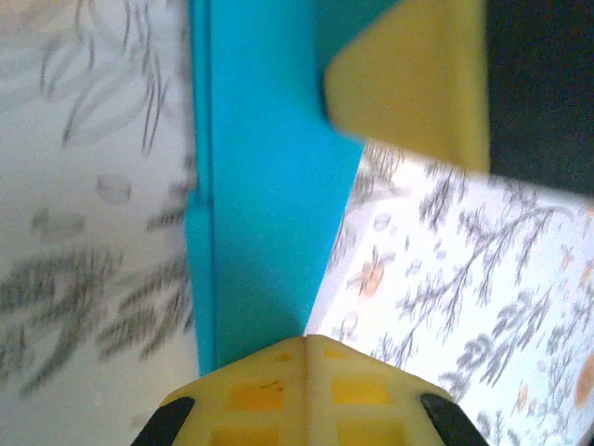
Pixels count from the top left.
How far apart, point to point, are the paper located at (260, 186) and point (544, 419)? Around 24.0 centimetres.
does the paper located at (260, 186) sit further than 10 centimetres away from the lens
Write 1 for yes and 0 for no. 0
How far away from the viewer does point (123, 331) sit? I'd estimate 6.9 centimetres.
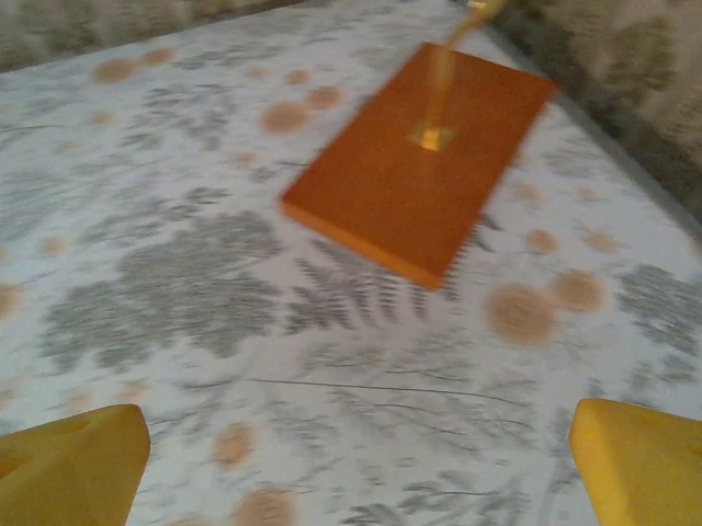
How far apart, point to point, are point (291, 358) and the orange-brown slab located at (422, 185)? Around 14.1 centimetres.
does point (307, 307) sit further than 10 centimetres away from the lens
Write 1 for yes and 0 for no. 1
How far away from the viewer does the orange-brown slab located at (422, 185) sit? I'd estimate 28.7 centimetres.
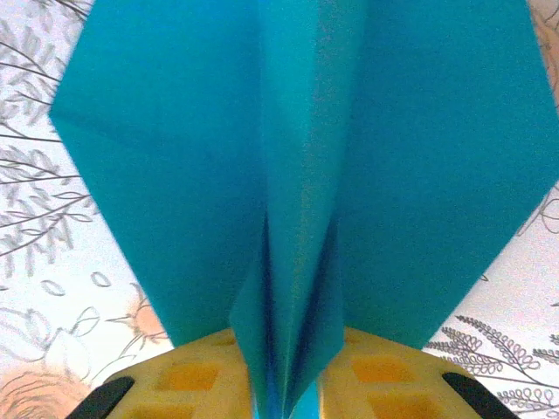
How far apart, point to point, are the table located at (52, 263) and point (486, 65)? Around 14.0 centimetres.
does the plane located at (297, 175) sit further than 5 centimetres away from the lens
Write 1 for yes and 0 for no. 1
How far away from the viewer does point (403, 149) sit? I'd estimate 9.7 centimetres.
